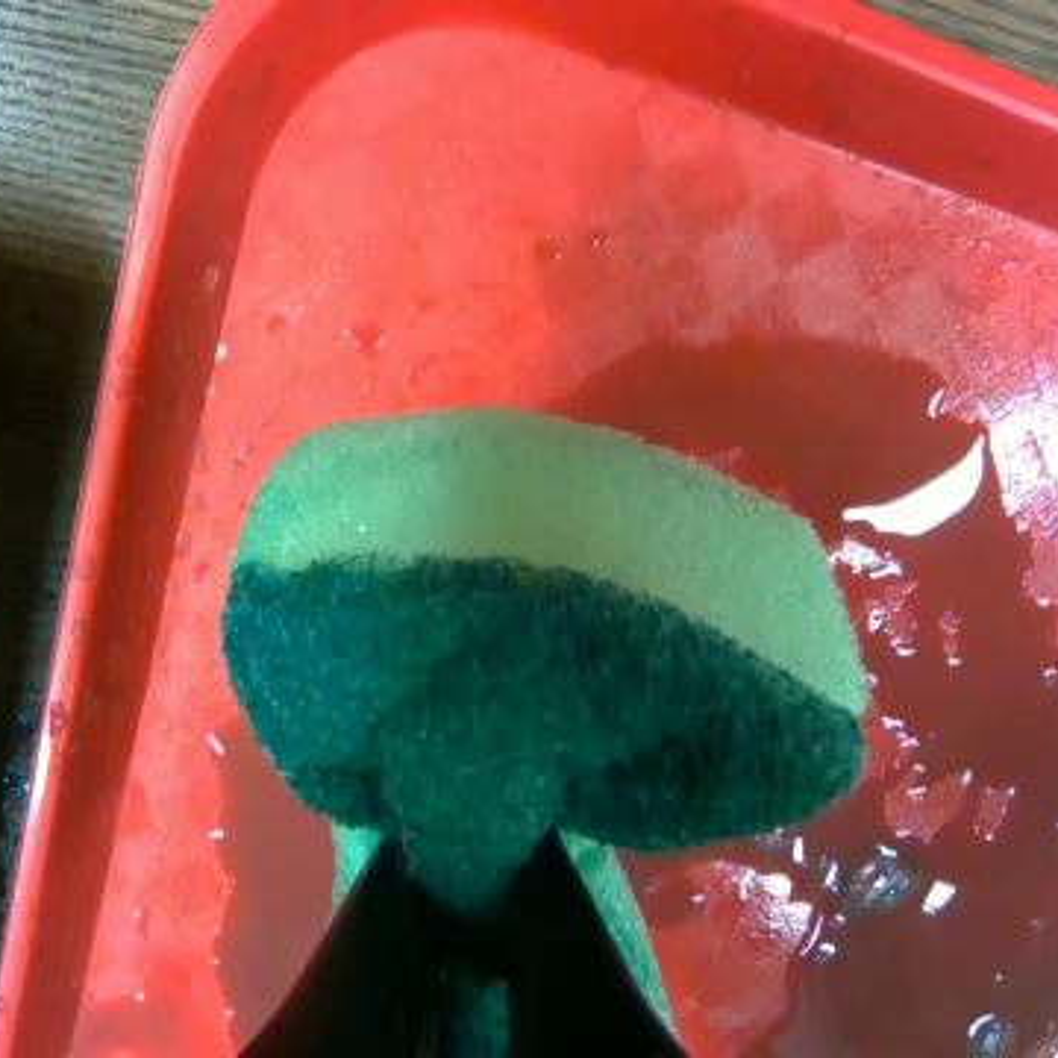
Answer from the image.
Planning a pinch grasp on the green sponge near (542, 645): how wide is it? 5.5 centimeters.
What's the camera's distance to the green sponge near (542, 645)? 7.8 centimeters.
